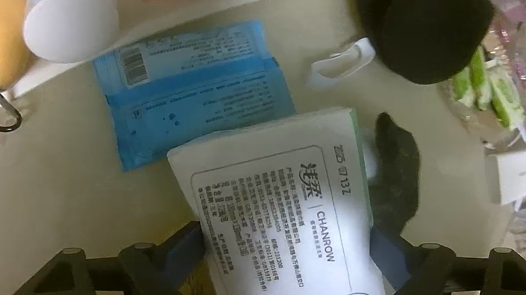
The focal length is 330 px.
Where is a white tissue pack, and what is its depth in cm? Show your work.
Location: (278, 212)
Opposite edges: (207, 246), (370, 211)
Span in the image = sqrt((370 - 207)**2 + (246 - 211)**2) = 167 px
Actual span ~ 7.2 cm
Distance from the camera = focal length * actual span / span in the image = 330 * 7.2 / 167 = 14.2 cm
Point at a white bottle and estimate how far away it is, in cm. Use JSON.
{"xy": [69, 4], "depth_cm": 11.5}
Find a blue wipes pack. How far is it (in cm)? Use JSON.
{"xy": [194, 79], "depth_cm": 19.7}
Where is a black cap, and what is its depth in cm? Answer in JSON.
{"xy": [429, 30], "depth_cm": 25.9}
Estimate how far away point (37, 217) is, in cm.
14.6
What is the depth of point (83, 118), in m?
0.17
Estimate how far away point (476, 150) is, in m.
0.41
